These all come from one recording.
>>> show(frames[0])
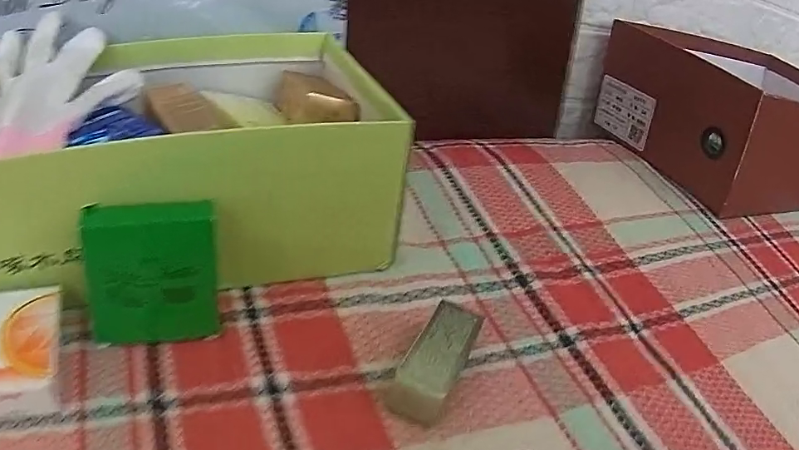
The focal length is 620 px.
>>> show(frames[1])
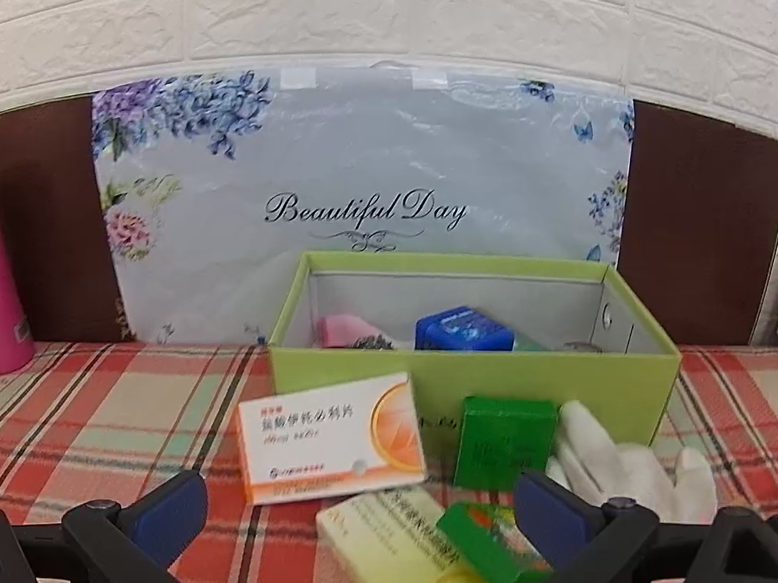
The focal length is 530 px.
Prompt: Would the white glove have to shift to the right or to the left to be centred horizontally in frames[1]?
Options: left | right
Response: left

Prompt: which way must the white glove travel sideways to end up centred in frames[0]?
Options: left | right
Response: right

